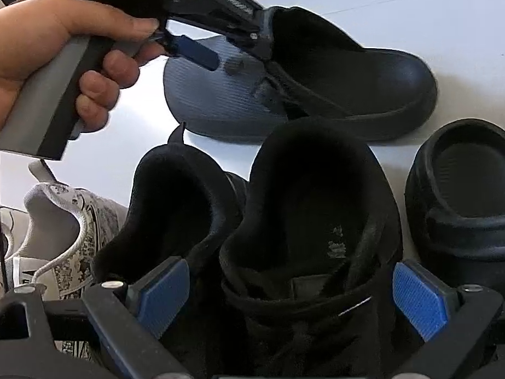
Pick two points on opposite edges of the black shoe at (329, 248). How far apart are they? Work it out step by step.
Real size ~ 9.9 cm
Edges: (222, 248), (401, 248)
Size in the image = 401 - 222 = 179 px
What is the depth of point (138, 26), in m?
0.240
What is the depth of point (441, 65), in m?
0.398
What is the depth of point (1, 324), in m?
0.068
